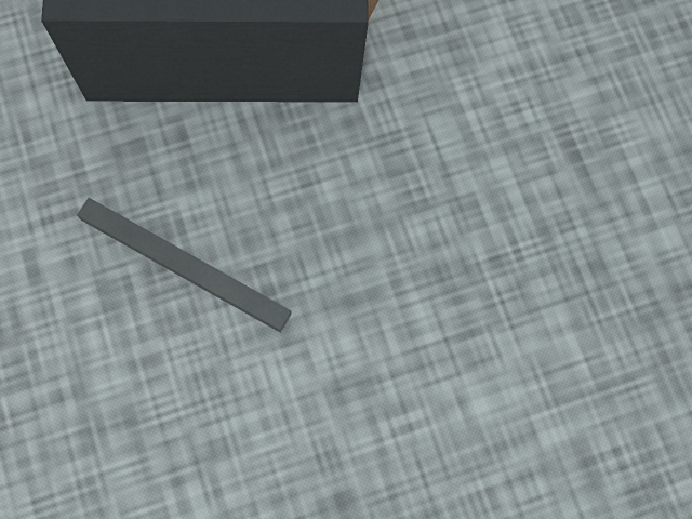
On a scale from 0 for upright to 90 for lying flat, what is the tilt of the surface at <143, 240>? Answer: 90°
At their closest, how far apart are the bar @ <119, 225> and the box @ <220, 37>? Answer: 0.071 m
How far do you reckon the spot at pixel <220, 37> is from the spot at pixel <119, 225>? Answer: 0.137 m
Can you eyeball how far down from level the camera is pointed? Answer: 75°
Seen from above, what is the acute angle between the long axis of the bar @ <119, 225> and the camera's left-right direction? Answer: 29°
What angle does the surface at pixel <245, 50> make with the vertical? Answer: 0°
